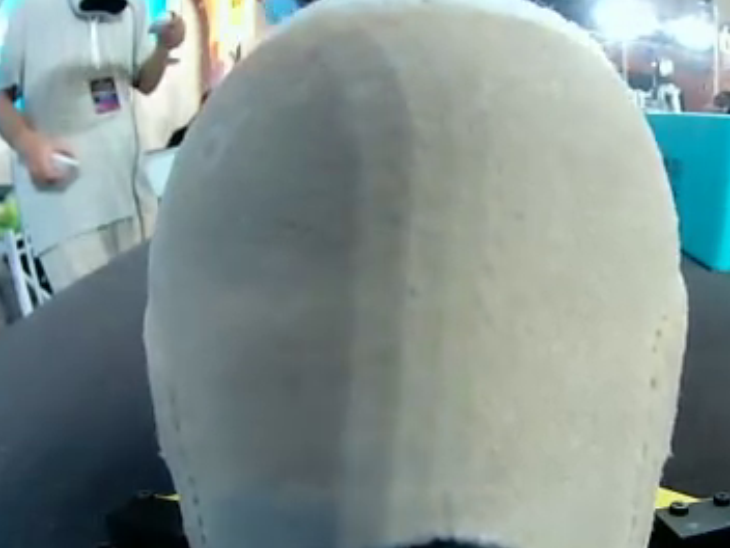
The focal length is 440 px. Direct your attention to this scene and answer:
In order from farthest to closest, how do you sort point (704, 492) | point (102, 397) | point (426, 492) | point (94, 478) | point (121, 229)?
point (121, 229) → point (102, 397) → point (94, 478) → point (704, 492) → point (426, 492)

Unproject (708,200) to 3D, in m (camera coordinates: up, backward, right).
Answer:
(0.076, -0.300, 0.302)

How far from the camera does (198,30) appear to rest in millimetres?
3715

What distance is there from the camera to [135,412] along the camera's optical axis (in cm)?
18.4

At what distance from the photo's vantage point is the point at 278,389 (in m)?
0.046

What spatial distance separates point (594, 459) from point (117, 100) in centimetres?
118.0

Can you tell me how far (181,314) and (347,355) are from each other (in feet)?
0.076

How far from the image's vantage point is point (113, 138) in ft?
3.005

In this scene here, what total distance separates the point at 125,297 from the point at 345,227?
0.370 metres

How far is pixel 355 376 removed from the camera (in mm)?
43

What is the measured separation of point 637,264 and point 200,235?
0.053 m

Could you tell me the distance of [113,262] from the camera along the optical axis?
0.476 metres

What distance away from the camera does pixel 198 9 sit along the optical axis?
145.57 inches

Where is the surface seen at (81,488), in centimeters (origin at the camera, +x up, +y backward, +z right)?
(-8.0, -13.4, -11.9)

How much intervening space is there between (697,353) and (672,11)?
568.4 cm

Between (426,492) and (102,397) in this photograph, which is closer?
(426,492)

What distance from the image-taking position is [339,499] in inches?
1.70

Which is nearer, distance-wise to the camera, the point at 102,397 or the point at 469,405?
the point at 469,405

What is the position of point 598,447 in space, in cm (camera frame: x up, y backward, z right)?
(-2.1, -4.4, 2.8)

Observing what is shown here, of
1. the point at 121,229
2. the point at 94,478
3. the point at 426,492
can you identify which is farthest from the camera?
the point at 121,229

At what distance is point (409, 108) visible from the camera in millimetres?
42

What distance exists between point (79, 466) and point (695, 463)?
24.9cm
